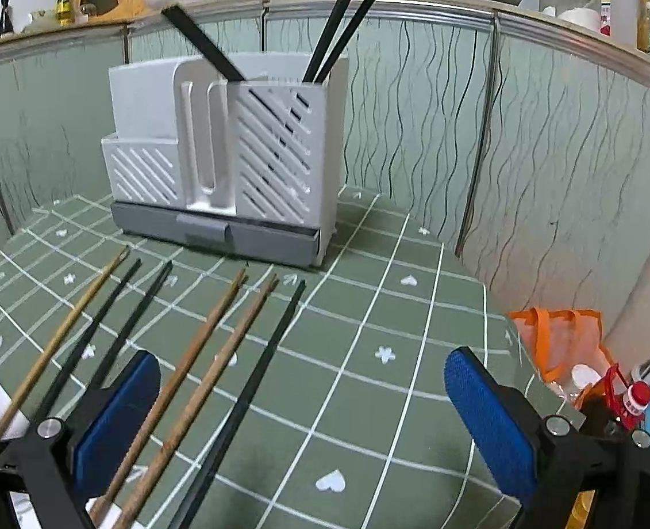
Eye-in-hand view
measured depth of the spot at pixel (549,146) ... 50.4 centimetres
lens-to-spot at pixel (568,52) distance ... 40.5 centimetres
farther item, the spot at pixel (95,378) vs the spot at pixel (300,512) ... The spot at pixel (95,378)
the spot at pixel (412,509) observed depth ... 15.2 centimetres
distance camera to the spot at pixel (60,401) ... 17.6 centimetres
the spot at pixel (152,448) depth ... 16.7 centimetres
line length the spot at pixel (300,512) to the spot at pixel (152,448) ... 9.2 centimetres
